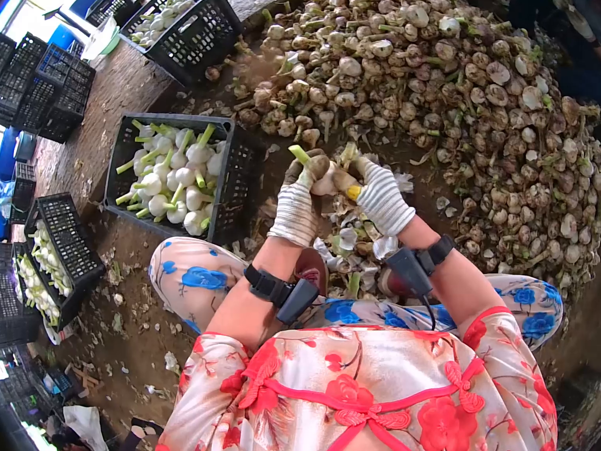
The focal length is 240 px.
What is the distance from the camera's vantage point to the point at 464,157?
21.38 inches

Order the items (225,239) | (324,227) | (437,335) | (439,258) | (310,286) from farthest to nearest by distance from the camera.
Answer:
1. (324,227)
2. (225,239)
3. (310,286)
4. (439,258)
5. (437,335)

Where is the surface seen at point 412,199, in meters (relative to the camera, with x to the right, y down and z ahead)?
(0.310, -0.072, 0.619)

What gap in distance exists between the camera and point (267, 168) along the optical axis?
0.69m

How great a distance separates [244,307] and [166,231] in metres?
0.33

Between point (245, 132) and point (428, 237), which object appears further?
point (245, 132)

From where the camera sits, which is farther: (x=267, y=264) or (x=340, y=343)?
(x=267, y=264)

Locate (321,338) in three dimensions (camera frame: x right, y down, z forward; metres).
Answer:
(0.022, 0.121, 0.238)

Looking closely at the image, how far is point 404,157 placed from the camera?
616 mm

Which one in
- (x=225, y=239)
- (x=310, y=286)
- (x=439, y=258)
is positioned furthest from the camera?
(x=225, y=239)

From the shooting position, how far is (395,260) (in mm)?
293

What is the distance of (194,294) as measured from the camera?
1.080 ft

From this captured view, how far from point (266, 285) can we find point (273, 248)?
52 mm

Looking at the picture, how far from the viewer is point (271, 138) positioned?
0.69 m

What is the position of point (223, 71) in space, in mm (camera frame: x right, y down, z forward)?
(-270, -528, 677)

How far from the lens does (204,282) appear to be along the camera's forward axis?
1.108 ft

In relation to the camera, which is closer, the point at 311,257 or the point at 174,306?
the point at 174,306

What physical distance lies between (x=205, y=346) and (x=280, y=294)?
0.13m

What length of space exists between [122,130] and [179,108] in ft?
0.88

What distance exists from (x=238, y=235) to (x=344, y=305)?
0.41 meters

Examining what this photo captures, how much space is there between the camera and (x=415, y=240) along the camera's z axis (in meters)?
0.30

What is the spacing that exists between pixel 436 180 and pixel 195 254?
626 millimetres

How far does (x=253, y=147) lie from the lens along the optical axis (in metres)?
0.59
